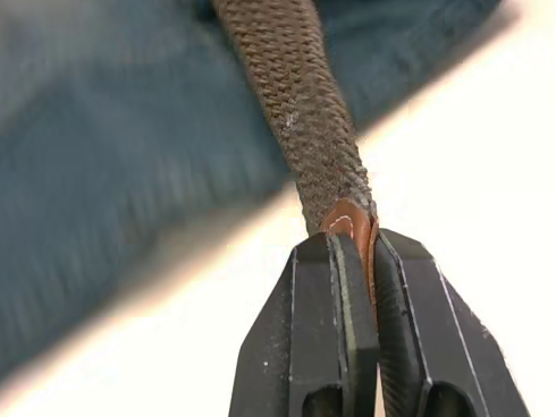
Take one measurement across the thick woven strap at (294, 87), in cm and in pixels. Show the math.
Actual size ≈ 2.5 cm
Edge pixels: (261, 102), (330, 73)
Apparent size = √((330 - 261)² + (102 - 73)²) = 75 px
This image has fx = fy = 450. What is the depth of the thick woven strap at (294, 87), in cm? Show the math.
Depth = focal length · actual size / apparent size = 450 · 2.5 / 75 = 15.0 cm
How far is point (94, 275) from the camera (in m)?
0.177
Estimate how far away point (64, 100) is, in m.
0.201
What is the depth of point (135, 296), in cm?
18.0
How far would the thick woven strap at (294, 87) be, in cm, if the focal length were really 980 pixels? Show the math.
Depth = focal length · actual size / apparent size = 980 · 2.5 / 75 = 32.7 cm
